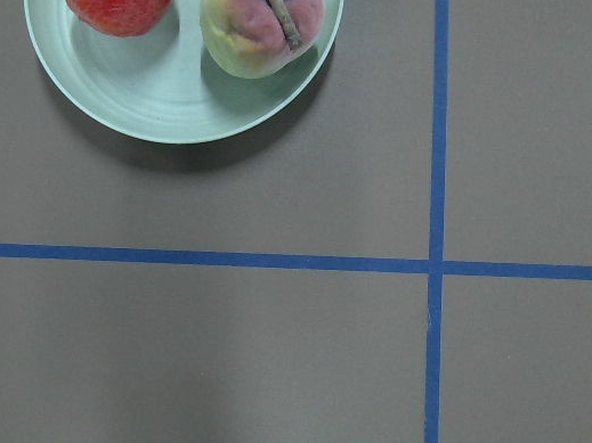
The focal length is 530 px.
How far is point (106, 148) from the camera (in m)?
0.398
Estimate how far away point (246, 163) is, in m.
0.392
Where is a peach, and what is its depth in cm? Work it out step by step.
Location: (253, 34)
Endpoints: (203, 37), (316, 37)
Span in pixels = 316 − 203 = 113 px
Physical span ≈ 7.4 cm
Depth = focal length × physical span ÷ span in pixels = 530 × 7.4 ÷ 113 = 34.7 cm
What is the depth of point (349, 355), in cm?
38.3
